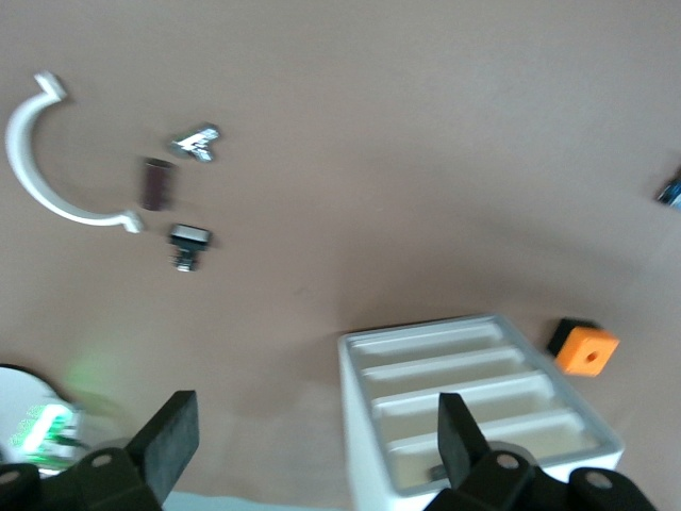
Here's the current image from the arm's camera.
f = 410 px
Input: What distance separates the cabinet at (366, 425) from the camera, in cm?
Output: Around 52.7 cm
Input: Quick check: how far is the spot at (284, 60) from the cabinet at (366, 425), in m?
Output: Around 0.465 m
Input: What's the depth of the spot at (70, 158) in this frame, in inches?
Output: Around 19.9 in
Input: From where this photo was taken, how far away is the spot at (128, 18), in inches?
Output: Around 17.8 in
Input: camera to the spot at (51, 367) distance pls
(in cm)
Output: Around 63.3 cm
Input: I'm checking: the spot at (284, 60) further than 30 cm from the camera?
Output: Yes
